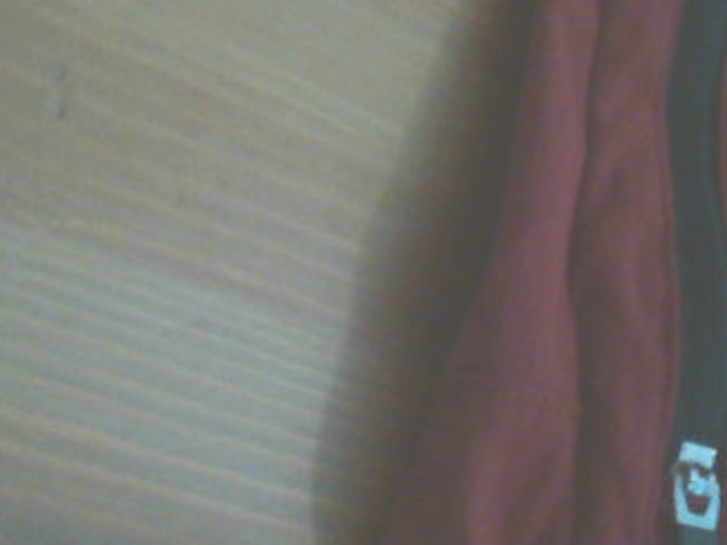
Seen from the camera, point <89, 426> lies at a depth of 6.4in.
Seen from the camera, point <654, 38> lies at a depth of 8.7in.
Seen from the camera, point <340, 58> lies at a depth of 7.5in.
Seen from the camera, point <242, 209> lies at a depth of 7.0in.
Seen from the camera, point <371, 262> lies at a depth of 7.5in.
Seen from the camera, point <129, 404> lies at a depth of 6.6in.
